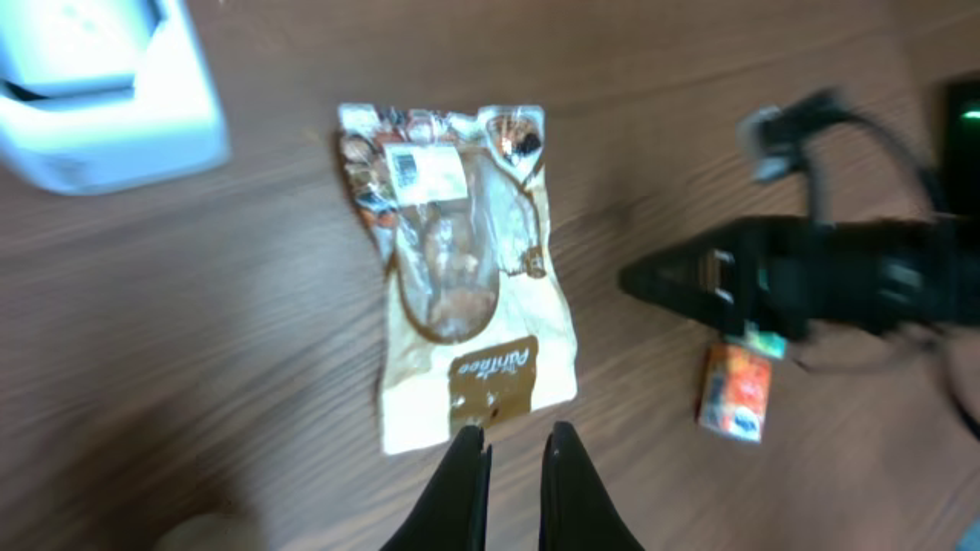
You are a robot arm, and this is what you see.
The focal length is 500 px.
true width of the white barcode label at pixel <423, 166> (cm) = 4.8
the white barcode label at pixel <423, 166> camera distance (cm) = 32.1
